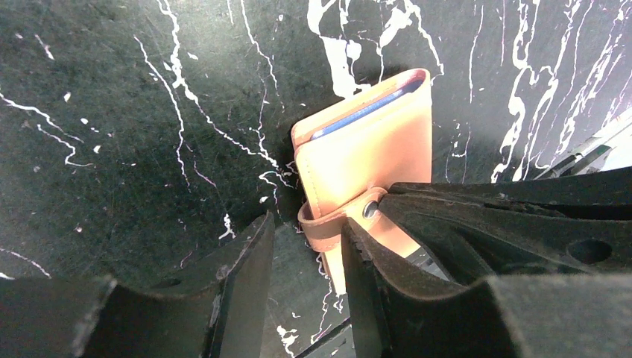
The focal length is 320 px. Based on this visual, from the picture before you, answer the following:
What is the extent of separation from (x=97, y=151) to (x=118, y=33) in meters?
0.04

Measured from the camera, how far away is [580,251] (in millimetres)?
94

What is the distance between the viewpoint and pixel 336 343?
9.89 inches

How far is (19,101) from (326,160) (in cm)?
9.6

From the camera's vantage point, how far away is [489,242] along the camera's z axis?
11.5 centimetres

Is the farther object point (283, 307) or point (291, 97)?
point (283, 307)

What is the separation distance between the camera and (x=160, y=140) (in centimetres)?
10.8

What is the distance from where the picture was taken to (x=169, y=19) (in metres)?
0.09

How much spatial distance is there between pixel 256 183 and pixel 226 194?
0.01 metres

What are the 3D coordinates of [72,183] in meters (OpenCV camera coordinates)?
(-0.074, 0.000, 0.099)

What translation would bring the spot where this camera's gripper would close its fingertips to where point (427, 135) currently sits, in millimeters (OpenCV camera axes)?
(60, -41, 9)

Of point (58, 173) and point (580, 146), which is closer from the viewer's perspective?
point (58, 173)

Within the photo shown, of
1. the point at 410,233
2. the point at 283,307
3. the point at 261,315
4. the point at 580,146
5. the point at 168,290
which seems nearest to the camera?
the point at 168,290

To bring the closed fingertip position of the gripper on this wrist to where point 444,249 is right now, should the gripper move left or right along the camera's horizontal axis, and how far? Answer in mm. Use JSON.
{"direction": "right", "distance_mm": 60}

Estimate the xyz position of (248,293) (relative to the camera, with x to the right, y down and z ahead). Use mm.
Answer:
(-17, 31, 90)

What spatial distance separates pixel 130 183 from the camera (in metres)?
0.11

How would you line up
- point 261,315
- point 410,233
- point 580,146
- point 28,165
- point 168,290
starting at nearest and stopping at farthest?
point 168,290 → point 28,165 → point 261,315 → point 410,233 → point 580,146

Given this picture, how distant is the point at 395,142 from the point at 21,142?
13.3 centimetres

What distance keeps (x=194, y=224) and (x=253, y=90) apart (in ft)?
0.19

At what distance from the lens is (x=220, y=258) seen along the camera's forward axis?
93 millimetres

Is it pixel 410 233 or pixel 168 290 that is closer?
pixel 168 290

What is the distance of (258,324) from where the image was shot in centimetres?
10.9

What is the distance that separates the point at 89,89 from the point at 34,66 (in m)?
0.01

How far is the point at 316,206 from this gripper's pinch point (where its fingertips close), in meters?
0.01

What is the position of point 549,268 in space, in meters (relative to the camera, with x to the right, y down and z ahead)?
(0.075, 0.027, 0.099)

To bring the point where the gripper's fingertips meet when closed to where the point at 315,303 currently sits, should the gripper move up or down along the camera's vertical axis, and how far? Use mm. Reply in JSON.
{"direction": "down", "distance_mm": 60}

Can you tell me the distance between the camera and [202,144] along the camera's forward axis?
4.59 inches
